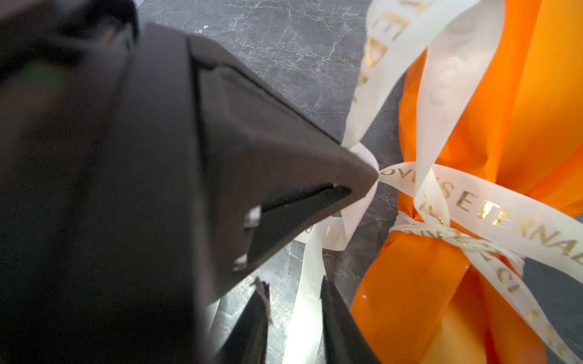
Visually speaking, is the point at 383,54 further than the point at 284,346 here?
No

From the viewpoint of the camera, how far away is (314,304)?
0.167m

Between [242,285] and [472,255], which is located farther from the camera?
[242,285]

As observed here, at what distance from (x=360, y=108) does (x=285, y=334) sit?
17.4cm

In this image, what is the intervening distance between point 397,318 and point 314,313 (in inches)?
3.12

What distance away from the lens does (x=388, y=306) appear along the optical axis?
111 millimetres

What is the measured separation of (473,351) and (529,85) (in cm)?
12.9

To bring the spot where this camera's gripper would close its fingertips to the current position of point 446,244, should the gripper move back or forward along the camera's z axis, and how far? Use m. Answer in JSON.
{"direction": "forward", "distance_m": 0.021}

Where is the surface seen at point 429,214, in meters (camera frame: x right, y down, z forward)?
(0.080, 0.022, 0.121)

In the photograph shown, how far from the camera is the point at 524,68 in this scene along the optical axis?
111 millimetres

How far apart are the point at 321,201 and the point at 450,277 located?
0.081m

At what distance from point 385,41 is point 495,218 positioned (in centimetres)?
10.3

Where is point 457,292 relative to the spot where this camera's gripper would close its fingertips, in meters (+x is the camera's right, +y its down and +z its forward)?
(0.082, 0.005, 0.008)

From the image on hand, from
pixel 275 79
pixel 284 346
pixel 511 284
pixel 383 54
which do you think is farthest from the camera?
pixel 275 79

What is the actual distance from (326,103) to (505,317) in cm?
19.0

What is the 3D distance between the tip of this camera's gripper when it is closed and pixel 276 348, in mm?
108

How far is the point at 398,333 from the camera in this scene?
0.332ft

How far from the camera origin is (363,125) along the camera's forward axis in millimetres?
73

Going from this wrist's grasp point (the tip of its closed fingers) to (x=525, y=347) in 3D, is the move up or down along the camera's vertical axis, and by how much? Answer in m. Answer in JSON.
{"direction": "down", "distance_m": 0.019}

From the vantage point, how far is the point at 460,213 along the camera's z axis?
11.3 centimetres

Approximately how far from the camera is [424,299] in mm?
104

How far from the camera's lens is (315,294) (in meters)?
0.169

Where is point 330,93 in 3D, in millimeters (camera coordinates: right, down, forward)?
(38, -82, 218)

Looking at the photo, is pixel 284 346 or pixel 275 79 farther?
pixel 275 79

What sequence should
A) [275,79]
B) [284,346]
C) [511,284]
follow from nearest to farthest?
[511,284] → [284,346] → [275,79]

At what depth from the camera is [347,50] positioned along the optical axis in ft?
0.746

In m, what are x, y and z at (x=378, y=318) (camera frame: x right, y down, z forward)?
(0.045, 0.073, 0.110)
